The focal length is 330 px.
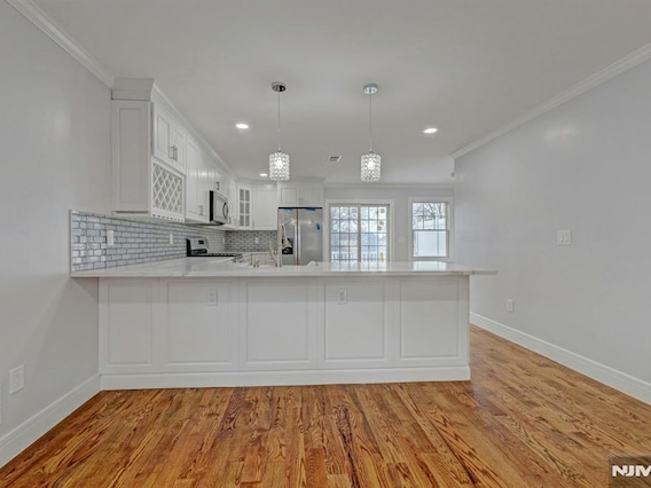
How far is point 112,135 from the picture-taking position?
2.55m

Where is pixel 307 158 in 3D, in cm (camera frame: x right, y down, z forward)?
(-27, -128, 496)

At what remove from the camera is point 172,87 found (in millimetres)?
2650

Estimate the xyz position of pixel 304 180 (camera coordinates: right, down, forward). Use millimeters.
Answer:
(-413, -1221, 6326)

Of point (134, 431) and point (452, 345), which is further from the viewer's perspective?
point (452, 345)

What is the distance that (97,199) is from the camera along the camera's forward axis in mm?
2384

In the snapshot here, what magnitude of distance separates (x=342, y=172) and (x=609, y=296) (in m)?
4.13

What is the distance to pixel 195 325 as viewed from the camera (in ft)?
8.18

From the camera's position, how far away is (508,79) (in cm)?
267

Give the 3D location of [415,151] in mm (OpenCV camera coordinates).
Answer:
(1274, -1313, 4743)

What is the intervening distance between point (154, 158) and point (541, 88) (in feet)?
10.8

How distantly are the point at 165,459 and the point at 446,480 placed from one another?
4.49ft

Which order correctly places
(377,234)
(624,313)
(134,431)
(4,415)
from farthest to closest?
1. (377,234)
2. (624,313)
3. (134,431)
4. (4,415)

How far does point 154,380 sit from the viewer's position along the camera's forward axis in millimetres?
2467

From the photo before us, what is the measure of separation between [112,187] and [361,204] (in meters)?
5.29

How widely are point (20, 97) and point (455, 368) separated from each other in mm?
3346

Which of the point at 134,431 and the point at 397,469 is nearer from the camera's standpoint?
the point at 397,469

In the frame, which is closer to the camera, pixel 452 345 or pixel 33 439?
pixel 33 439

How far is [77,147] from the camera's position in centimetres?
216

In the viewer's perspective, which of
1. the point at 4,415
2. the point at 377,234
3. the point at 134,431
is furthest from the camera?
the point at 377,234

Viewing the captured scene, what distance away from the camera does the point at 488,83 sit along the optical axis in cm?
271

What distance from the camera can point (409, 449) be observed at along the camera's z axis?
1.76m

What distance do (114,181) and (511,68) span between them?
3.15 metres
